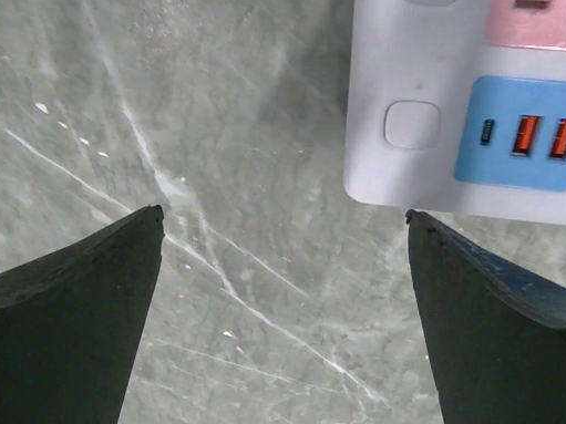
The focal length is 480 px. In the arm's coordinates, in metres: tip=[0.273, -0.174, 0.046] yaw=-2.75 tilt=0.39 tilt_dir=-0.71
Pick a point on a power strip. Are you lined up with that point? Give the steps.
Power strip: at (433, 37)
Going straight down, the gripper lands at: (307, 153)
Error right in the picture ≈ 0.038 m
Error up in the picture ≈ 0.057 m
Picture right, in the arm's axes = (cos(yaw), sin(yaw)) = (cos(-2.75), sin(-2.75)) = (-0.924, -0.382)
Picture up, in the arm's axes = (-sin(yaw), cos(yaw)) = (0.382, -0.924)
Move = error right × picture right + error up × picture up = 0.038 × (-0.924, -0.382) + 0.057 × (0.382, -0.924) = (-0.013, -0.067) m
Target = tip + move = (0.273, -0.174) + (-0.013, -0.067) = (0.260, -0.241) m
Distance to move = √((-0.013)² + (-0.067)²) = 0.068 m
Lined up (within 0.02 m)? 0.068 ≥ 0.02, so no
